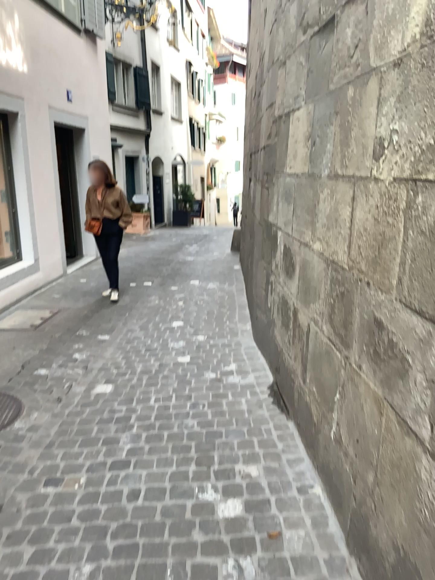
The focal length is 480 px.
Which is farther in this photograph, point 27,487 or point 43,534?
point 27,487

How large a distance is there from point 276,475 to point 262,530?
354mm

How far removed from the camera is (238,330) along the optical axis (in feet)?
14.4

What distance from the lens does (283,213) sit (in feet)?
10.2

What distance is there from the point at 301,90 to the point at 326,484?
6.49 ft

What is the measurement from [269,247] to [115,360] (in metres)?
1.48

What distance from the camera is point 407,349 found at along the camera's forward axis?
1.38 metres

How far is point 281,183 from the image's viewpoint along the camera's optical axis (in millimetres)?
3164

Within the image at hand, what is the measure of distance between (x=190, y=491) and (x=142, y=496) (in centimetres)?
21

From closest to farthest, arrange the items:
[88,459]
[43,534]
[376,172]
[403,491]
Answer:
[403,491], [376,172], [43,534], [88,459]

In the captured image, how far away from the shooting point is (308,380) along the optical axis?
2461 millimetres

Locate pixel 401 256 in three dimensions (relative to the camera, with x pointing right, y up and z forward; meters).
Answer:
(0.54, 0.08, 1.43)

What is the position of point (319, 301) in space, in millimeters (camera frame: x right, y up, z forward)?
(480, -83, 2262)

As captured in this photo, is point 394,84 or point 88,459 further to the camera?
point 88,459

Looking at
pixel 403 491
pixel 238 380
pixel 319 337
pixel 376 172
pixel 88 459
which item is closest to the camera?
pixel 403 491

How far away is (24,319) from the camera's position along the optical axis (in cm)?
489

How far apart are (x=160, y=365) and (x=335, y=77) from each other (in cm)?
235

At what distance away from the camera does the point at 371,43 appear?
5.40 feet

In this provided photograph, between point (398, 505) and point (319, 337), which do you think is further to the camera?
point (319, 337)

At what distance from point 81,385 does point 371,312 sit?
2.28 m

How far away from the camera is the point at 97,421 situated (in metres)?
2.82

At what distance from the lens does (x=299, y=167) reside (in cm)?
264

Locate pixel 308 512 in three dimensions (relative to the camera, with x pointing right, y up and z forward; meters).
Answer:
(0.38, -0.96, 2.03)
